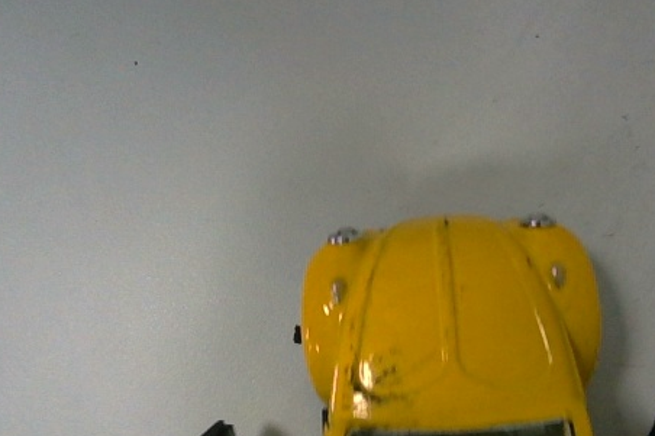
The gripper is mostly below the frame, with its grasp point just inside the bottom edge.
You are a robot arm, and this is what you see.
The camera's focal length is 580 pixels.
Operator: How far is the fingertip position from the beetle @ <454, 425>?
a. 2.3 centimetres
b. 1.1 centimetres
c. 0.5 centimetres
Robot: a. 2.3 centimetres
